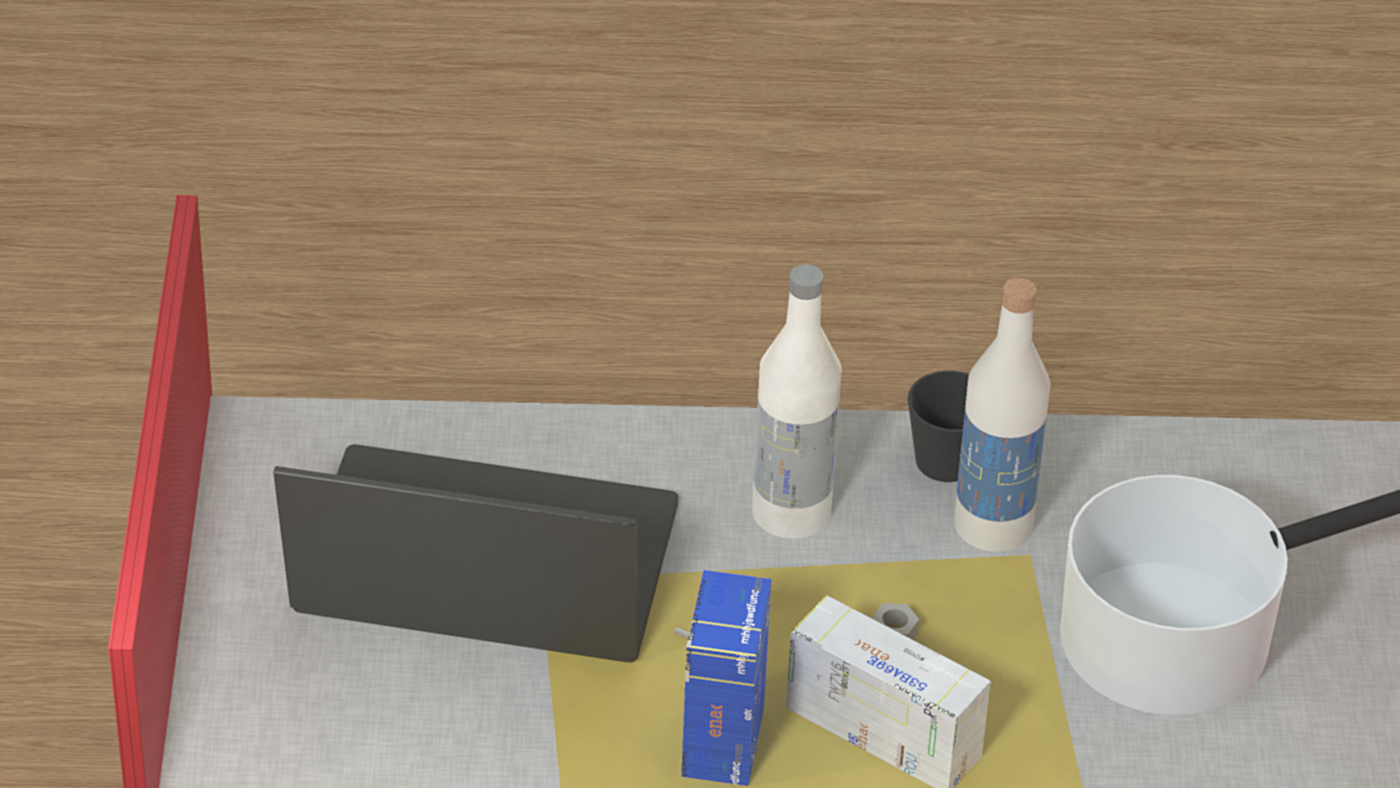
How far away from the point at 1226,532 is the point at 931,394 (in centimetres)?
32.8

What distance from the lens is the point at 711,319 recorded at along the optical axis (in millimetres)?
4919

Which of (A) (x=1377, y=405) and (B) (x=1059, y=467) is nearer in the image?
(B) (x=1059, y=467)

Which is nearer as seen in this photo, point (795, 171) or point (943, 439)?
point (943, 439)

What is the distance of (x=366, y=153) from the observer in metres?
5.13

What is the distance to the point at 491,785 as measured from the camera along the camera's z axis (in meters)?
3.54

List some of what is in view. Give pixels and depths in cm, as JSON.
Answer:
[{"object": "box", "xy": [887, 694], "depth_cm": 351.6}, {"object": "bottle", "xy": [797, 418], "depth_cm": 367.1}]

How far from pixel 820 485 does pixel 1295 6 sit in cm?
192.1

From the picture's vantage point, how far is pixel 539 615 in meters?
3.62

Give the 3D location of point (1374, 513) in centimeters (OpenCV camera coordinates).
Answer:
(62.1, 11.0, 364.6)

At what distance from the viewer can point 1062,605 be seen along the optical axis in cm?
367.8

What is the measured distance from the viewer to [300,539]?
3.60 metres

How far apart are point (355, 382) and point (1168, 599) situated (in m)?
1.40

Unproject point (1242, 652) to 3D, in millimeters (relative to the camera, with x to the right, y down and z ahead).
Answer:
(492, 235, 3594)

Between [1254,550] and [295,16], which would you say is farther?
[295,16]

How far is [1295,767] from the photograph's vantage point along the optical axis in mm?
3584

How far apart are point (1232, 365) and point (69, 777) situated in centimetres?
152.3

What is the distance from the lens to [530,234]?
16.492 feet
